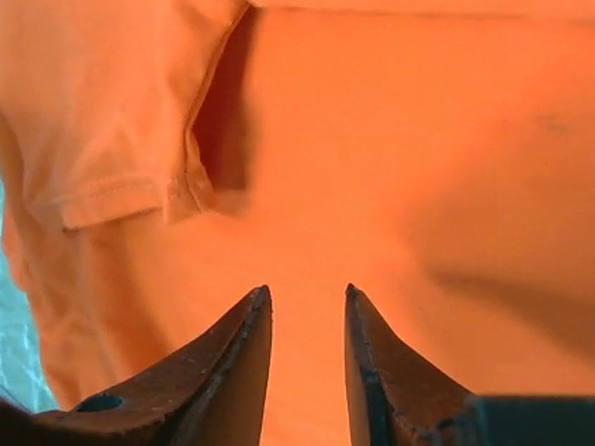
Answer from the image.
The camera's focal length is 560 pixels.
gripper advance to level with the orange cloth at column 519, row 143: 2.2cm
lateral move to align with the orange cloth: 5.2cm right
